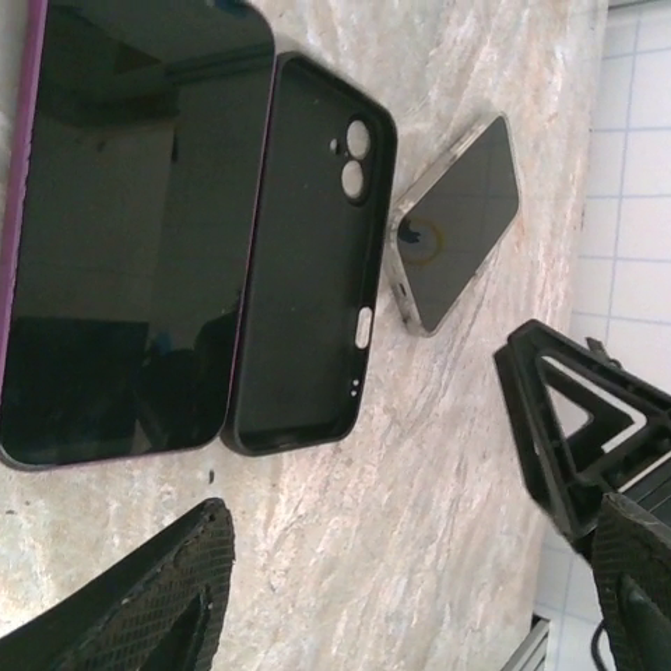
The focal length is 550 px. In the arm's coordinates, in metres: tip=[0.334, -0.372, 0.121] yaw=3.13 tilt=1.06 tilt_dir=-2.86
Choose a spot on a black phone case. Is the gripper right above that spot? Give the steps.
Black phone case: at (316, 255)
Where the gripper would land: (80, 419)
Gap right in the image: about 0.104 m
Gap up in the image: about 0.037 m
Image right, in the arm's axes = (cos(yaw), sin(yaw)) = (cos(3.13), sin(3.13)) = (-1.000, 0.012)
Image up, in the arm's axes = (-sin(yaw), cos(yaw)) = (-0.012, -1.000)
Move = gap right * image right + gap up * image up = 0.104 * (-1.000, 0.012) + 0.037 * (-0.012, -1.000) = (-0.104, -0.036) m
Target = tip + move = (0.334, -0.372) + (-0.104, -0.036) = (0.230, -0.408) m
Distance to move = sqrt((-0.104)^2 + (-0.036)^2) = 0.110 m
Lined up (within 0.02 m)? 0.110 >= 0.02, so no
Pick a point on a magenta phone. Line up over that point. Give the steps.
Magenta phone: at (139, 139)
Where the gripper would land: (80, 419)
Gap right in the image: about 0.026 m
Gap up in the image: about 0.074 m
Image right, in the arm's axes = (cos(yaw), sin(yaw)) = (cos(3.13), sin(3.13)) = (-1.000, 0.012)
Image up, in the arm's axes = (-sin(yaw), cos(yaw)) = (-0.012, -1.000)
Move = gap right * image right + gap up * image up = 0.026 * (-1.000, 0.012) + 0.074 * (-0.012, -1.000) = (-0.027, -0.074) m
Target = tip + move = (0.334, -0.372) + (-0.027, -0.074) = (0.307, -0.446) m
Distance to move = sqrt((-0.027)^2 + (-0.074)^2) = 0.079 m
Lined up before the move (within 0.02 m)? 0.079 >= 0.02, so no
